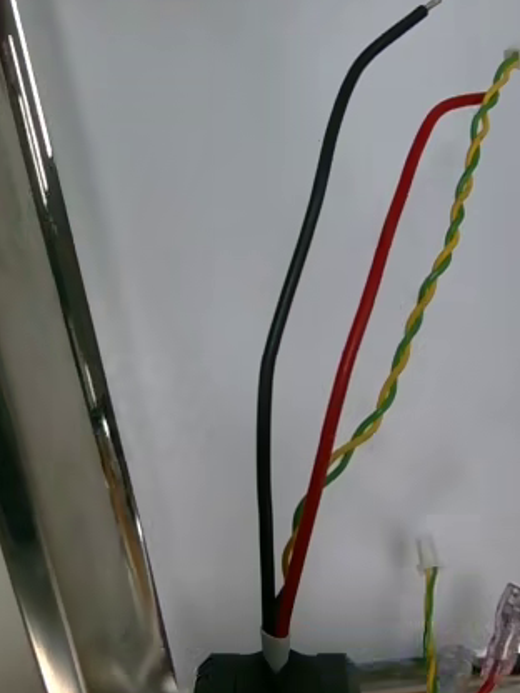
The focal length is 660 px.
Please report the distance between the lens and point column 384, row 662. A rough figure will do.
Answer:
The depth is 19 cm.
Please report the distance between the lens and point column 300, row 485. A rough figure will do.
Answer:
The depth is 18 cm.
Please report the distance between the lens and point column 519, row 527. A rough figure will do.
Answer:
The depth is 18 cm.
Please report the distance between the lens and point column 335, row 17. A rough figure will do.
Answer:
The depth is 16 cm.
